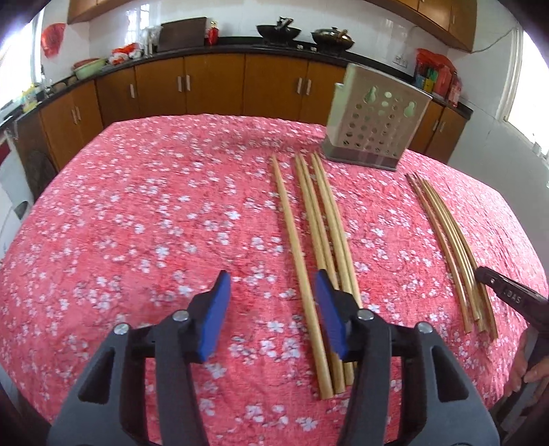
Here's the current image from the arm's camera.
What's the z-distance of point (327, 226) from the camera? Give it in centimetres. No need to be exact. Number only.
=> 19
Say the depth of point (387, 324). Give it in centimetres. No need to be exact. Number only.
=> 7
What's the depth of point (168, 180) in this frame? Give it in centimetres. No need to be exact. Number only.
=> 21
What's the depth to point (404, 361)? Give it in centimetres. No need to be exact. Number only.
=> 6
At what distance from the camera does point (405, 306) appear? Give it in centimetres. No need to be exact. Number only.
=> 14
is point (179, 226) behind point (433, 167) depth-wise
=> no
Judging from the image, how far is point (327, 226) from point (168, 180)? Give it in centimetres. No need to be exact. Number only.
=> 18
